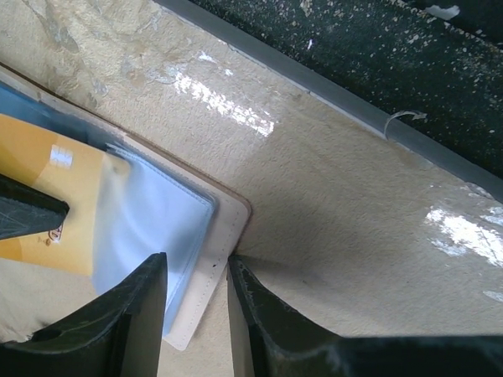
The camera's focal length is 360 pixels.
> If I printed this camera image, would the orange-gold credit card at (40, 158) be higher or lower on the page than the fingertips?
higher
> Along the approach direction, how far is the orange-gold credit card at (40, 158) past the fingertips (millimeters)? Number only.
31
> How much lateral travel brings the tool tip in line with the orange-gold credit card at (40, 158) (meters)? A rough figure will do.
left: 0.06
